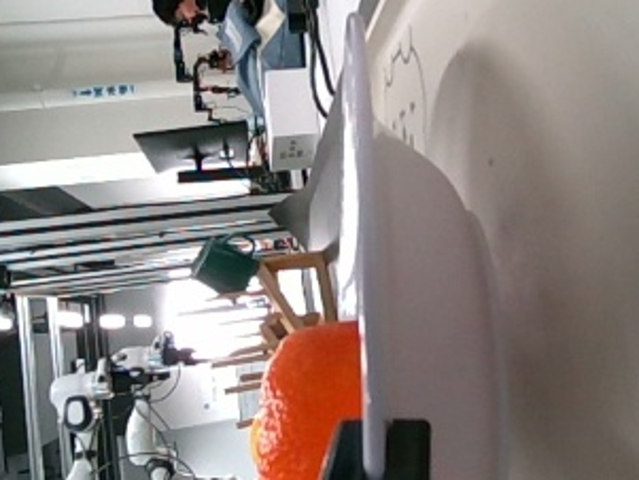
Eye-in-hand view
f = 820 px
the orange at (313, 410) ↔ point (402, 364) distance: 1 inch
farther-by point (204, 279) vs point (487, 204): 33 inches
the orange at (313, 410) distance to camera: 7 inches
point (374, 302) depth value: 6 inches
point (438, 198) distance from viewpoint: 7 inches
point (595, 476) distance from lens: 7 inches
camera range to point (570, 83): 7 inches
